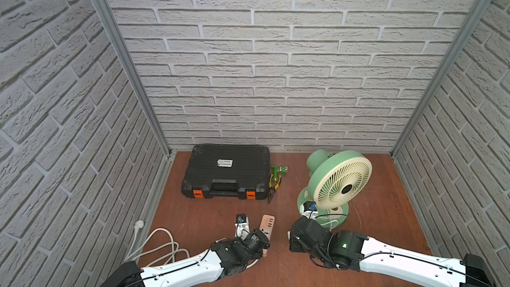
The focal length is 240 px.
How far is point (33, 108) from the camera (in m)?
0.55
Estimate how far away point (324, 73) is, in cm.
94.9
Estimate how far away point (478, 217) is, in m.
0.77
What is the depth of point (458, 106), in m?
0.85
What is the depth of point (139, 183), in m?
1.02
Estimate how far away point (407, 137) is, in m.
1.15
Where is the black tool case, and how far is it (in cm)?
(210, 171), 105.3 cm
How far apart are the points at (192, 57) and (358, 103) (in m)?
0.71
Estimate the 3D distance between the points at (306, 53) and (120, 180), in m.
0.83
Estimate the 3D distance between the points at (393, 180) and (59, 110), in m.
1.25
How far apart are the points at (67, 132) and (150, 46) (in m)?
0.44
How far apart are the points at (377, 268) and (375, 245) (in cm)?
4.8
